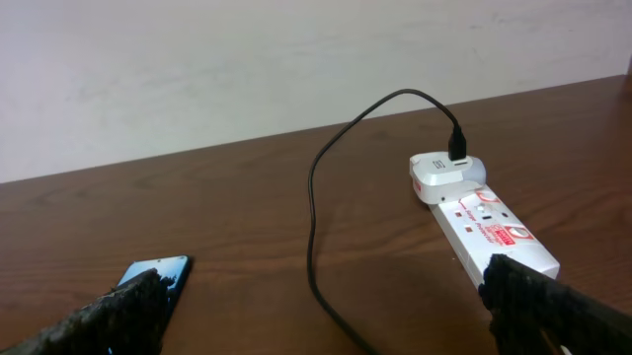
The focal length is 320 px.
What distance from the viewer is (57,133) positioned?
606 mm

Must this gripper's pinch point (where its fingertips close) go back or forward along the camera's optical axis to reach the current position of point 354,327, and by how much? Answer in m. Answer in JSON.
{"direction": "forward", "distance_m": 0.164}

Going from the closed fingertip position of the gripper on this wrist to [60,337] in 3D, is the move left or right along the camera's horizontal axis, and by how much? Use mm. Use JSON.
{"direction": "left", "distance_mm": 47}

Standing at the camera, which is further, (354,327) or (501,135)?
(501,135)

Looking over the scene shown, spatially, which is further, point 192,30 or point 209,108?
point 209,108

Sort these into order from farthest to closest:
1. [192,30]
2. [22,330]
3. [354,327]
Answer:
[192,30]
[22,330]
[354,327]

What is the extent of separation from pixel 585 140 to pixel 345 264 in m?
0.38

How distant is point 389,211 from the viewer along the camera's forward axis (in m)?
0.37

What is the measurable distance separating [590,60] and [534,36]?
12.3 cm

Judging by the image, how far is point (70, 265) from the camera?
15.42 inches

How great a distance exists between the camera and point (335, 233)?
35.8cm

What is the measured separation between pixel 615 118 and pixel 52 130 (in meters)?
0.95

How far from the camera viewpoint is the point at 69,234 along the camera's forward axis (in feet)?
1.49

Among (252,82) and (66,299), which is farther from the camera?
(252,82)

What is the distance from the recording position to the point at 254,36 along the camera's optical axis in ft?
1.74

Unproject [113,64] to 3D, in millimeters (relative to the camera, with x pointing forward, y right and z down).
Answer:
(544, -343, -191)

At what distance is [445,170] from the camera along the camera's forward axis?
326 mm

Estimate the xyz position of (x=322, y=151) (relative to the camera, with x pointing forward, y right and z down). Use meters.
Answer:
(0.517, 0.015, -0.039)

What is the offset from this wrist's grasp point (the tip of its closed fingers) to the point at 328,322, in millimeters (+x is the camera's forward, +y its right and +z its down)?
(172, 13, 88)

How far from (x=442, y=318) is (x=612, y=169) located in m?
0.30

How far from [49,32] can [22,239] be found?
0.33 metres

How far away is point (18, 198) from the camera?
0.58 metres

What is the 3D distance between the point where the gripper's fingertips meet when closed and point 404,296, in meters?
0.21

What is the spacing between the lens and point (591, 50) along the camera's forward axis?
56.2 centimetres

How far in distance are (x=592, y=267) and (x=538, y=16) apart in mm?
457

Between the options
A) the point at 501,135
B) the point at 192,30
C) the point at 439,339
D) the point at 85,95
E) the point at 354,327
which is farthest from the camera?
the point at 85,95

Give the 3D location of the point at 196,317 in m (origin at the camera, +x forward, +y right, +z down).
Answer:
(0.295, -0.108, 0.131)
